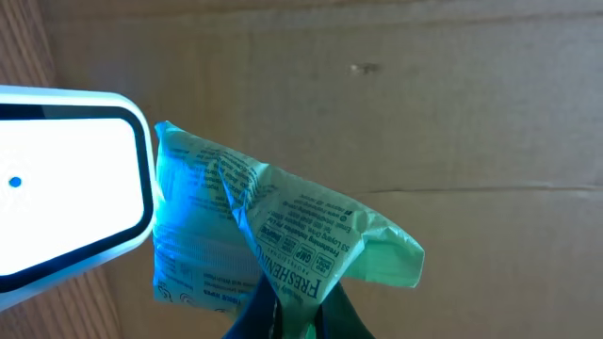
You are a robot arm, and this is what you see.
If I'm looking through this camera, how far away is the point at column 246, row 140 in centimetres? 24.8
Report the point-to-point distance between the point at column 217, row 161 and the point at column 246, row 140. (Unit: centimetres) 14.3
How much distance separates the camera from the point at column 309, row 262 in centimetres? 7.9
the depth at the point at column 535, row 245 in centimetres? 26.4
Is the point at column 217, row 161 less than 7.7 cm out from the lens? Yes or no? no
